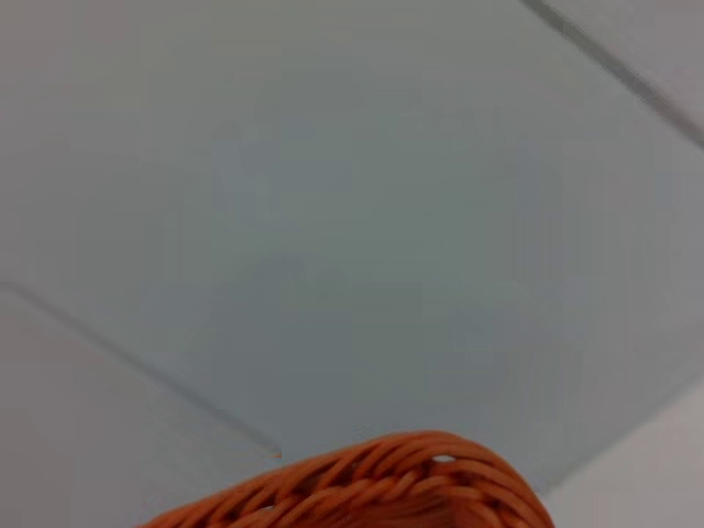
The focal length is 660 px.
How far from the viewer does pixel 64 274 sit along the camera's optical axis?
1.574 feet

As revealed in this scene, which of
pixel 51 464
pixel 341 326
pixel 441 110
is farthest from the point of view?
pixel 51 464

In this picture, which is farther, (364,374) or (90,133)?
(364,374)

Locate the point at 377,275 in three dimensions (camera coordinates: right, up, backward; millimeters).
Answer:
(13, -7, -461)

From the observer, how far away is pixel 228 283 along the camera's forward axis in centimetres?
47.7

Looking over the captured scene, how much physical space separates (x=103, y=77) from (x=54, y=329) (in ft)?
0.696

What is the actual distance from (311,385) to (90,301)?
0.176 m

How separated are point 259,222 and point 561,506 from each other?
334 mm

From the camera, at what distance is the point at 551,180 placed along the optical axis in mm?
404

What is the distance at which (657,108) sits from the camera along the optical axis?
1.235 feet

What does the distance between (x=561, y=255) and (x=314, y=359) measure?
196 mm

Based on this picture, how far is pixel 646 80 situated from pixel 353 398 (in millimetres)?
305

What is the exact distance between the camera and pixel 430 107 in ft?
1.268

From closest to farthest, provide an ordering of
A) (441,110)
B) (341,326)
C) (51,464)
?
(441,110), (341,326), (51,464)

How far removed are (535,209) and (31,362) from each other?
1.344 feet

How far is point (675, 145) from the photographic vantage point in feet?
1.284

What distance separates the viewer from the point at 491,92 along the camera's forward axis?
378 millimetres

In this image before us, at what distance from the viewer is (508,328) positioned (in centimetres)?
47.3

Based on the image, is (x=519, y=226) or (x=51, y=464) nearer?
(x=519, y=226)

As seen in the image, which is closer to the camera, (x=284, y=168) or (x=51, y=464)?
(x=284, y=168)

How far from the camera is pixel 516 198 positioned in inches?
16.27

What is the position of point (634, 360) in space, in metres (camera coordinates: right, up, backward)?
(0.195, -0.067, -0.478)

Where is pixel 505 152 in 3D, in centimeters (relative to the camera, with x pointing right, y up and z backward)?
(8.6, 6.7, -39.5)
